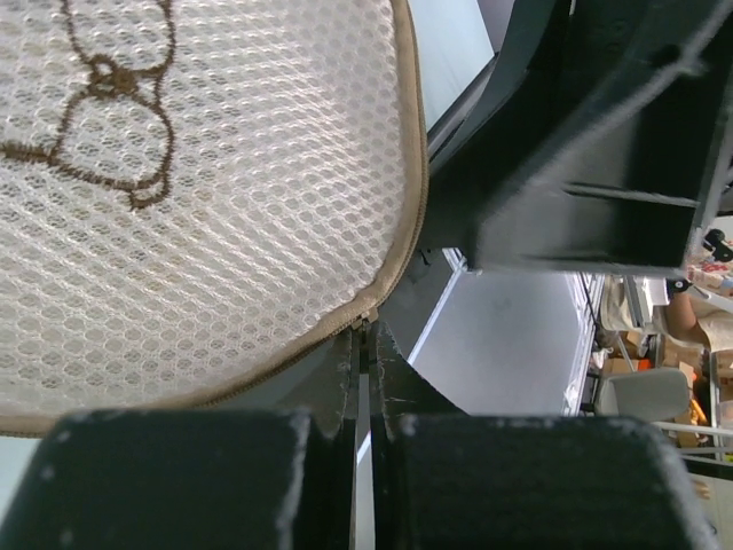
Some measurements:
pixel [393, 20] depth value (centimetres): 16
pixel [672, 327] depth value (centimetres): 136
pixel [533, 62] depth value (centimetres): 17
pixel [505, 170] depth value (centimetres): 16
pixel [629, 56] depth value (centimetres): 14
